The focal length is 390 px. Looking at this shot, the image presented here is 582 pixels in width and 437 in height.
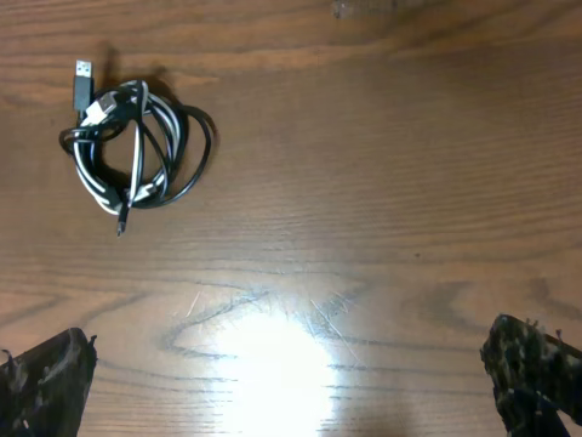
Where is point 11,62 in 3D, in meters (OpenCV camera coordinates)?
(-0.257, -0.143, 0.349)

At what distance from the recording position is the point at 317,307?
1.091 ft

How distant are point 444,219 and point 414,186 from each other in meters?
0.035

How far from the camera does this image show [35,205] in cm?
35.7

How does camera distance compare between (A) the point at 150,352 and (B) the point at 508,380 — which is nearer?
(B) the point at 508,380

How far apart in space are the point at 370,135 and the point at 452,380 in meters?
0.210

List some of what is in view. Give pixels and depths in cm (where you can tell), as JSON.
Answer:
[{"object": "cables", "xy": [136, 151]}, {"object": "silver plug", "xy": [83, 73], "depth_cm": 30.6}]

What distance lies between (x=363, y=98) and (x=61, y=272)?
312mm

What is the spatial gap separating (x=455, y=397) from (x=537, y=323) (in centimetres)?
8.8

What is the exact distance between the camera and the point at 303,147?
0.324m

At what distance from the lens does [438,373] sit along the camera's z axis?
1.066 feet

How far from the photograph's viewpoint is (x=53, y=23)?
1.122ft

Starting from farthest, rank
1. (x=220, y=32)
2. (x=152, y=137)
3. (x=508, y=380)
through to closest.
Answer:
(x=220, y=32)
(x=152, y=137)
(x=508, y=380)

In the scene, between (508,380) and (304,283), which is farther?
(304,283)

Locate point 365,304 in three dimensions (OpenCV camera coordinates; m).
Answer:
(0.061, 0.071, 0.328)

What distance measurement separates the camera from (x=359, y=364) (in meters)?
0.332

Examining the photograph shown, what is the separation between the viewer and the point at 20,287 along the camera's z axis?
36.5cm

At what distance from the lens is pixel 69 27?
34.1 cm
